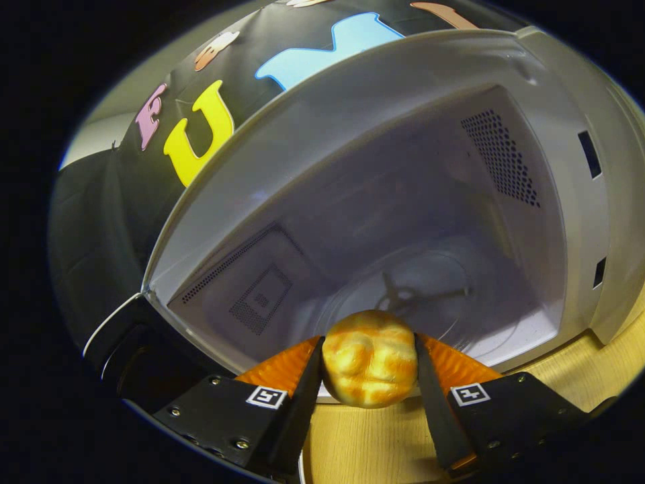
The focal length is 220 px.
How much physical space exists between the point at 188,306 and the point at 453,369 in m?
0.194

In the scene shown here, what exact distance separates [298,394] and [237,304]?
0.152 meters

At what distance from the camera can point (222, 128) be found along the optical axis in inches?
17.77

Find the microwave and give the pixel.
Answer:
(558,154)

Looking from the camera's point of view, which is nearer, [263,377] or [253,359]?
[263,377]

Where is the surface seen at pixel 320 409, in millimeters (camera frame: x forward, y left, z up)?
(171, 17, -205)

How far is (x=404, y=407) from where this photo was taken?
121mm

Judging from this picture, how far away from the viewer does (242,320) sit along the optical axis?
0.197m

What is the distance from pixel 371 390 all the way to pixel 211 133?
0.653 meters

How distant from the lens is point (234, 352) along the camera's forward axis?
0.165 metres

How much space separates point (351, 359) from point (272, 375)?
4.2 cm

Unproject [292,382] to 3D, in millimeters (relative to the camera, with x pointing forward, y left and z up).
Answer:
(81, 18, -72)

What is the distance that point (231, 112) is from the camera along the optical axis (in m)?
0.430

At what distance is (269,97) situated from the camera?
15.39 inches

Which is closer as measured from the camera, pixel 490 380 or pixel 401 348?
pixel 490 380

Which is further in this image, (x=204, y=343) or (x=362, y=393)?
(x=204, y=343)

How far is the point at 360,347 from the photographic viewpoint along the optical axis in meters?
0.104

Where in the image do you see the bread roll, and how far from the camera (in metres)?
(369,358), 0.099 metres

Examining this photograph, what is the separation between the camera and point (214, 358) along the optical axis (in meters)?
0.147
